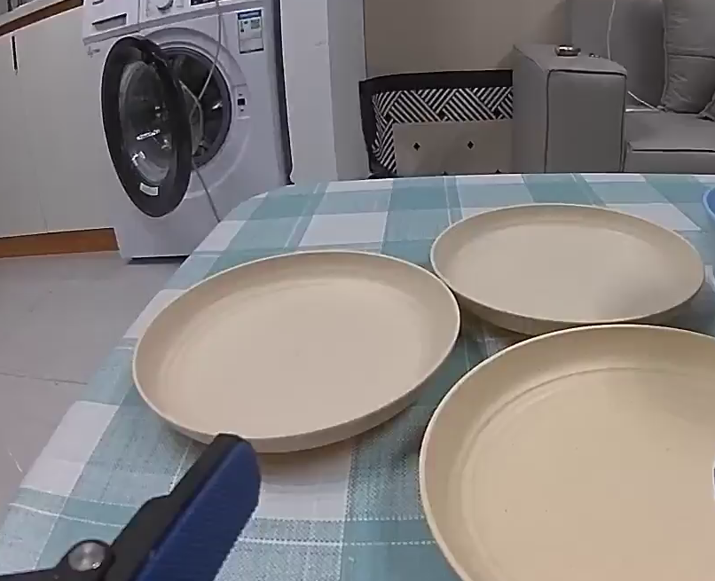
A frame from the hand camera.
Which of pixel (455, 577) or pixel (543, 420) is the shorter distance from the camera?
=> Of the two, pixel (455, 577) and pixel (543, 420), the one nearest the camera is pixel (455, 577).
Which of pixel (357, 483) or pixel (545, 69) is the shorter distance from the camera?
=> Of the two, pixel (357, 483) and pixel (545, 69), the one nearest the camera is pixel (357, 483).
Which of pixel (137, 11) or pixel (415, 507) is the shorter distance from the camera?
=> Of the two, pixel (137, 11) and pixel (415, 507), the one nearest the camera is pixel (415, 507).
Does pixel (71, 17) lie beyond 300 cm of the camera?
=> No.
